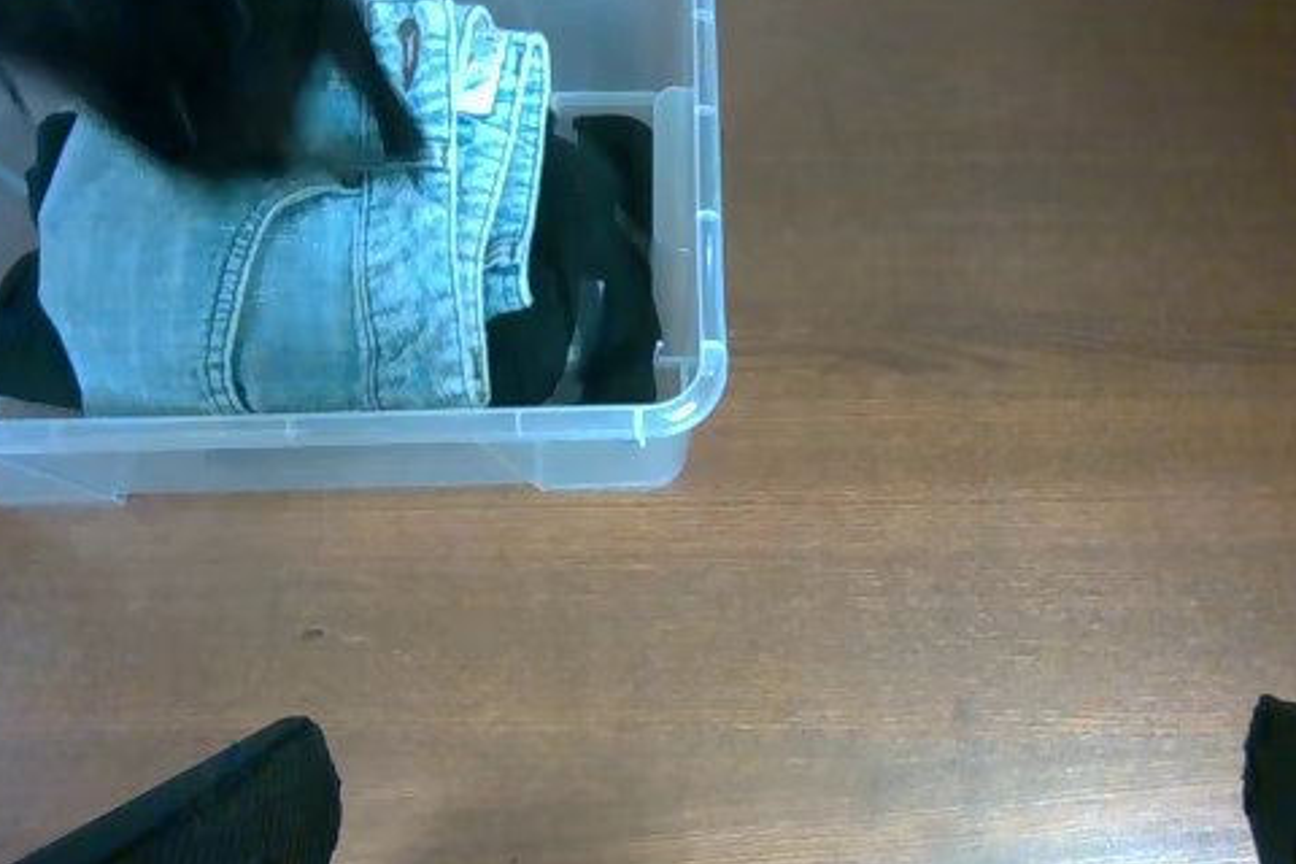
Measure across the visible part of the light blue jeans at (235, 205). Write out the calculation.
Physical size ≈ 19.7 cm
Edge pixels: (44, 209), (535, 200)
Size in pixels = √((535 − 44)² + (209 − 200)²) = 491 px
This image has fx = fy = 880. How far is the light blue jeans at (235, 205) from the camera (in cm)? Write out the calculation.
Depth = focal length × physical size / size in pixels = 880 × 19.7 / 491 = 35.3 cm
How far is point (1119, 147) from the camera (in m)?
0.529
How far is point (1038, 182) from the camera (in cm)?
51.8
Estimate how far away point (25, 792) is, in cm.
38.5
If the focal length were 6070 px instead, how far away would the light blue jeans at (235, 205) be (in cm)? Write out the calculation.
Depth = focal length × physical size / size in pixels = 6070 × 19.7 / 491 = 243.5 cm
